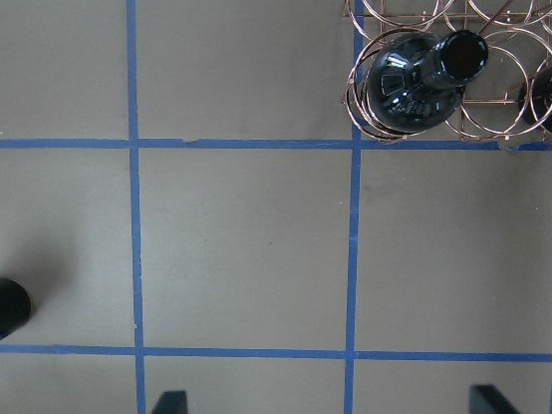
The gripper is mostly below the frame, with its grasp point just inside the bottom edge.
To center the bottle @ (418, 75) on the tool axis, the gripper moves 6.7 cm right and 14.1 cm up.
